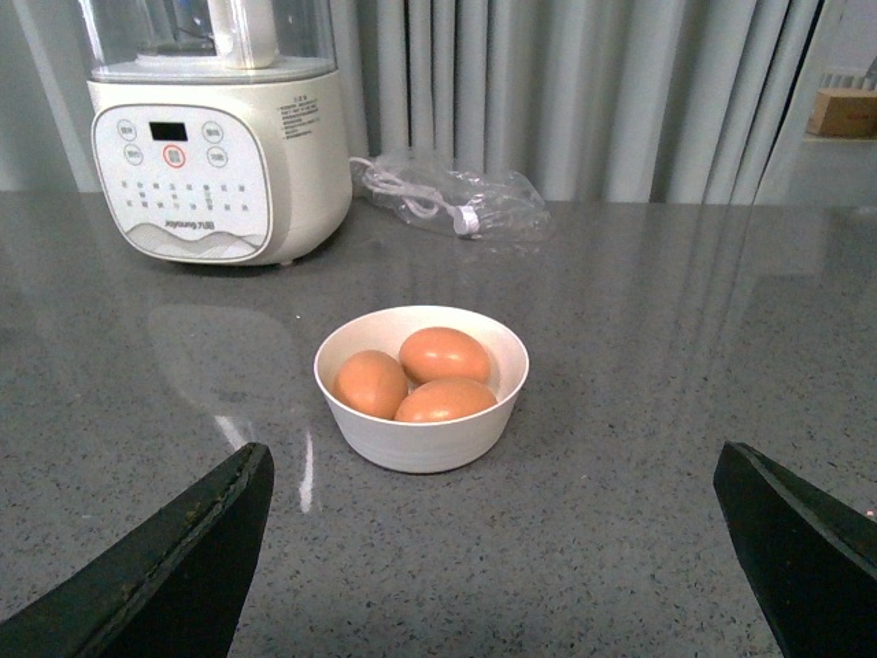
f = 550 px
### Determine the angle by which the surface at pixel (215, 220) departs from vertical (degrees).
2 degrees.

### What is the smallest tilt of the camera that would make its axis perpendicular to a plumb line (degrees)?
31 degrees.

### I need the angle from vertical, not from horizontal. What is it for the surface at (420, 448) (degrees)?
14 degrees.

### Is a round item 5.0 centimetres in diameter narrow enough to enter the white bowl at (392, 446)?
Yep.

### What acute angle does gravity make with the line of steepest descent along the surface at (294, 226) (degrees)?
7 degrees.

